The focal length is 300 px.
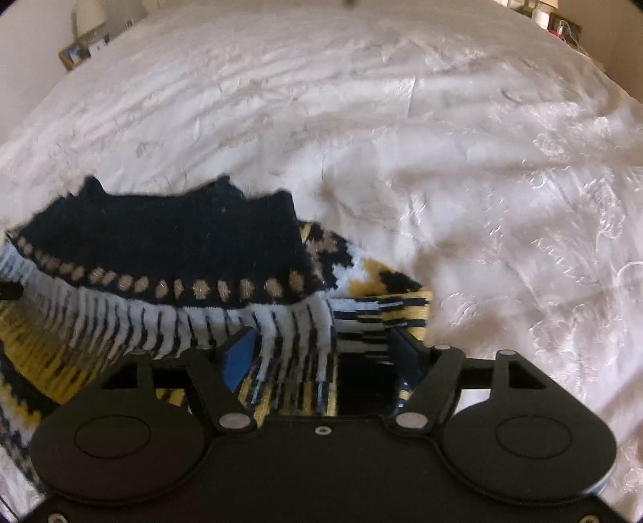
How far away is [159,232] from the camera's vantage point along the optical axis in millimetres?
189

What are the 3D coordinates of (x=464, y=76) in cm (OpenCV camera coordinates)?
(18.6, -25.4, 30.9)

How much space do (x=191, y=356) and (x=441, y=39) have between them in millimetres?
606

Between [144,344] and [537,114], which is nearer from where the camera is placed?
[144,344]

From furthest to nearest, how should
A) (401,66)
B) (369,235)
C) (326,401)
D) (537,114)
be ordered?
(401,66), (537,114), (369,235), (326,401)

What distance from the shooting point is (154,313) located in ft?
0.505

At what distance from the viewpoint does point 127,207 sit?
0.696 feet

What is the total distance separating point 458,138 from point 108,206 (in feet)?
1.054

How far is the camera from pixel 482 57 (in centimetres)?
36.1

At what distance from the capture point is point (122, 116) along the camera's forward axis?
0.320 meters

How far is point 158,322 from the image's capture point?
152mm

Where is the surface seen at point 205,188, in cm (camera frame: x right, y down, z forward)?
(-8.9, -5.7, 20.5)

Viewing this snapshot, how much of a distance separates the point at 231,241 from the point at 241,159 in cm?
9.1

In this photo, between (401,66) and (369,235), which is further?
(401,66)

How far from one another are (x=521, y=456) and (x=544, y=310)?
14.0 centimetres

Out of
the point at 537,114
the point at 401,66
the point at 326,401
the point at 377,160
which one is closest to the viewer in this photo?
the point at 326,401

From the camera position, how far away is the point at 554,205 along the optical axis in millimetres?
176

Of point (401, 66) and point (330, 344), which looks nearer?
point (330, 344)

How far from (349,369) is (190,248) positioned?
123 mm

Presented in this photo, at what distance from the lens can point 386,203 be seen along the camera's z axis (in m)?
0.196

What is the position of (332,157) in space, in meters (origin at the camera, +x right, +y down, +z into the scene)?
(0.005, -0.085, 0.223)

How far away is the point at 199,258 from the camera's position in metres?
0.174

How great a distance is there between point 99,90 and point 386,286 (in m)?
0.684
